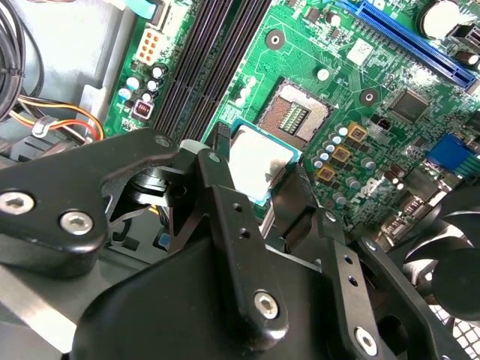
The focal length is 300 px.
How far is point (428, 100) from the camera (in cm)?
20.2
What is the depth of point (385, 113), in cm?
20.7
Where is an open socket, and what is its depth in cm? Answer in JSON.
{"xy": [294, 115], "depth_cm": 20.8}
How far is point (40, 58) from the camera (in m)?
0.20
